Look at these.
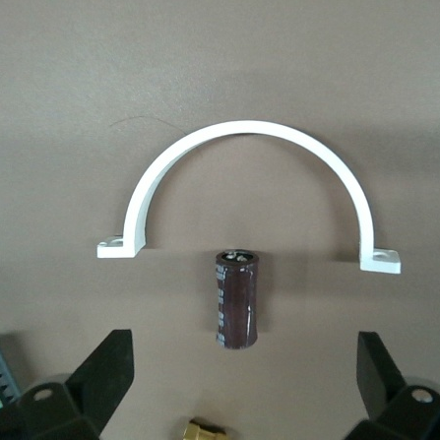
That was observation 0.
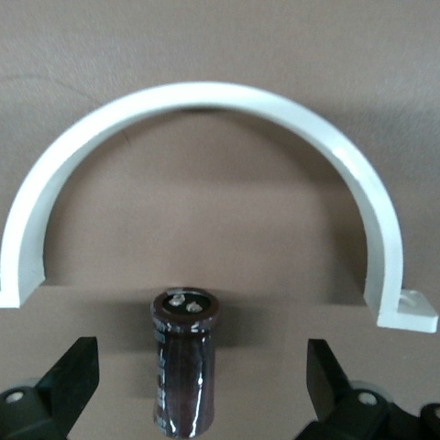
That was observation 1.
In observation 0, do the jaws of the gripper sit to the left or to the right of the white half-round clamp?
right
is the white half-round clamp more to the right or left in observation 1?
right
